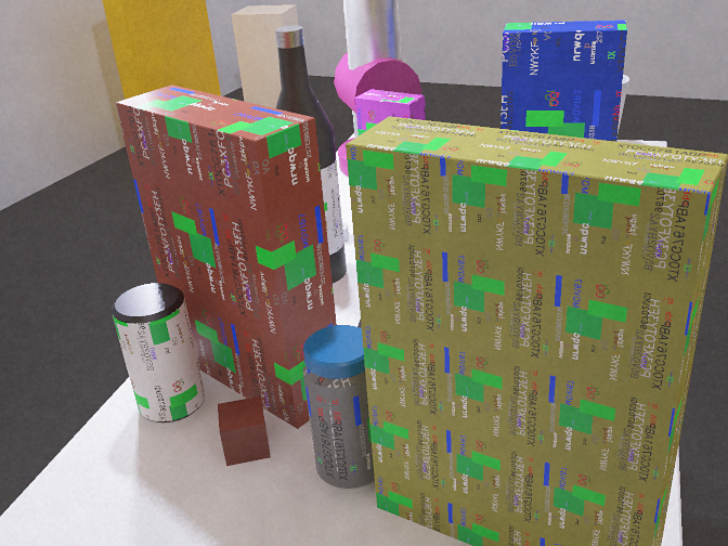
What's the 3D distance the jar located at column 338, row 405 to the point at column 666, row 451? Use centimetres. Just about 24.1 centimetres.
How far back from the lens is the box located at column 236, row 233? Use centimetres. About 64.6 centimetres from the camera.
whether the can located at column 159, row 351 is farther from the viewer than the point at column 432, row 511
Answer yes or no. Yes.
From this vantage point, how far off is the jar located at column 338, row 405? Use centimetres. Depth: 59.4 centimetres.
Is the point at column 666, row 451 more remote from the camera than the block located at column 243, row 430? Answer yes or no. No.
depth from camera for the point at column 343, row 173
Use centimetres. Maybe 123.8 centimetres.
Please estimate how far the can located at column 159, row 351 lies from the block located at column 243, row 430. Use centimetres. They're about 10.7 centimetres apart.
